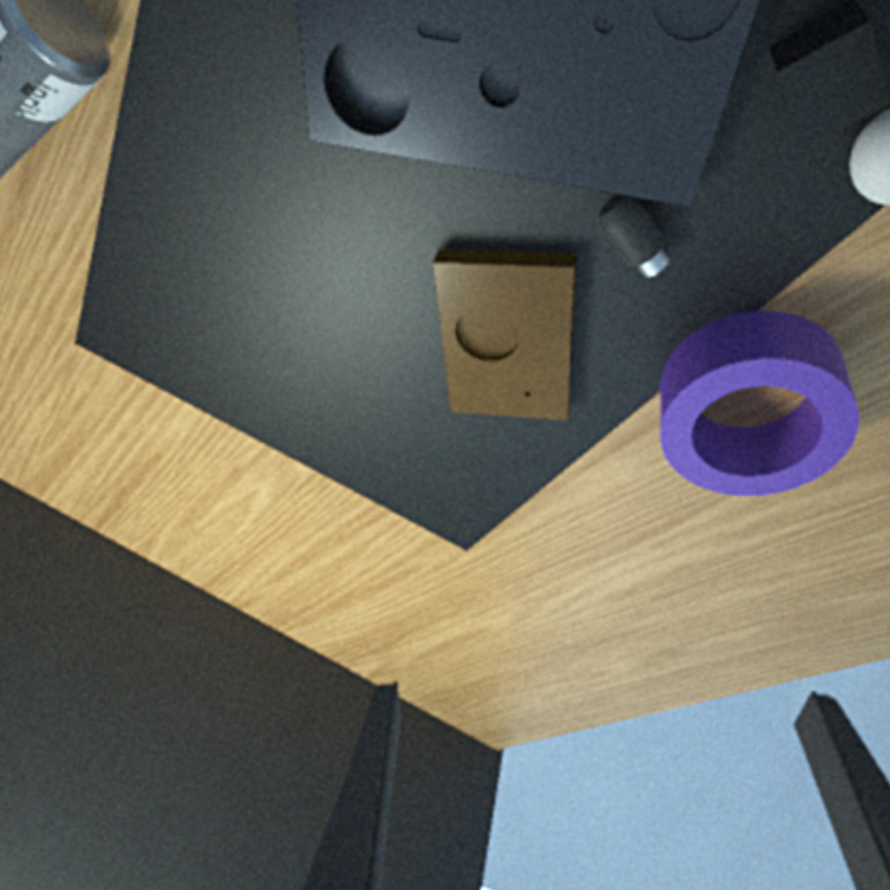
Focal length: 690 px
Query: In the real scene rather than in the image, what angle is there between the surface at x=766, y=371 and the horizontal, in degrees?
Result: 0 degrees
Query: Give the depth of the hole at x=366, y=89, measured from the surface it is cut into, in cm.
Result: 1.6 centimetres
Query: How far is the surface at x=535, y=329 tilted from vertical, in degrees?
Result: 90 degrees
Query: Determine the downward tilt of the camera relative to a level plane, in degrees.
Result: 44 degrees
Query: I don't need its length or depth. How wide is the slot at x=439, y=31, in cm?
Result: 0.7 centimetres
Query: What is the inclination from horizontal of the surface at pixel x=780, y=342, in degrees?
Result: 90 degrees
